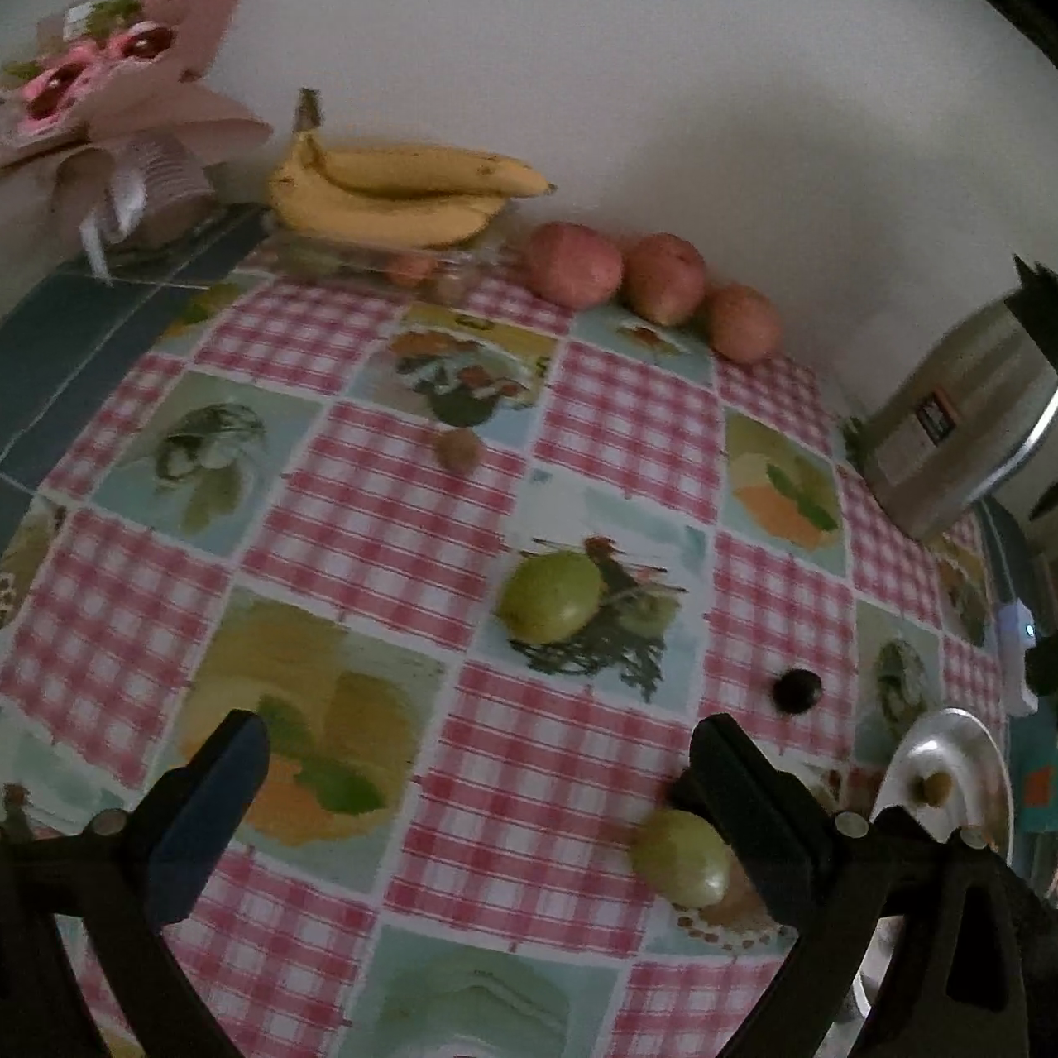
The green round fruit located at (x=551, y=593) appears at a camera distance of 220 mm.
The green round fruit located at (x=551, y=593) is approximately 49 mm in width.
